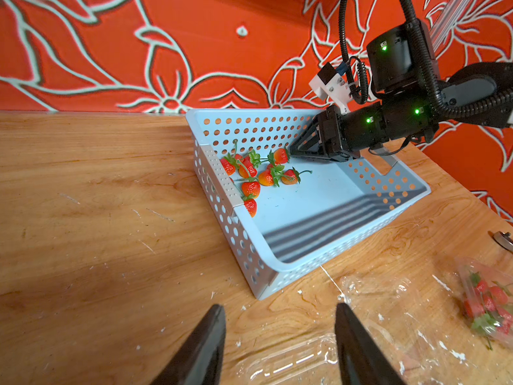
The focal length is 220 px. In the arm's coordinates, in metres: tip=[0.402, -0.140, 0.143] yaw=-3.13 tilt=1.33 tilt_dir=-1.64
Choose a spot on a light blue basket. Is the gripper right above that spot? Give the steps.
Light blue basket: pixel (316, 216)
Spot straight below the gripper: (232, 378)
Offset right in the image ≈ 0.096 m
Offset up in the image ≈ 0.182 m
Image right, in the arm's axes = (cos(yaw), sin(yaw)) = (cos(-3.13), sin(-3.13)) = (-1.000, -0.012)
Image up, in the arm's axes = (-sin(yaw), cos(yaw)) = (0.012, -1.000)
Move = offset right × image right + offset up × image up = 0.096 × (-1.000, -0.012) + 0.182 × (0.012, -1.000) = (-0.094, -0.183) m
Target = tip + move = (0.402, -0.140) + (-0.094, -0.183) = (0.308, -0.323) m
Length of the move = √((-0.094)² + (-0.183)²) = 0.206 m
Lined up (within 0.02 m)? 0.206 ≥ 0.02, so no
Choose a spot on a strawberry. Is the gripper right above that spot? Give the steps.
Strawberry: pixel (290, 178)
Spot straight below the gripper: (232, 378)
Offset right in the image ≈ 0.053 m
Offset up in the image ≈ 0.233 m
Image right, in the arm's axes = (cos(yaw), sin(yaw)) = (cos(-3.13), sin(-3.13)) = (-1.000, -0.012)
Image up, in the arm's axes = (-sin(yaw), cos(yaw)) = (0.012, -1.000)
Move = offset right × image right + offset up × image up = 0.053 × (-1.000, -0.012) + 0.233 × (0.012, -1.000) = (-0.050, -0.234) m
Target = tip + move = (0.402, -0.140) + (-0.050, -0.234) = (0.352, -0.374) m
Length of the move = √((-0.050)² + (-0.234)²) = 0.239 m
Lined up (within 0.02 m)? 0.239 ≥ 0.02, so no
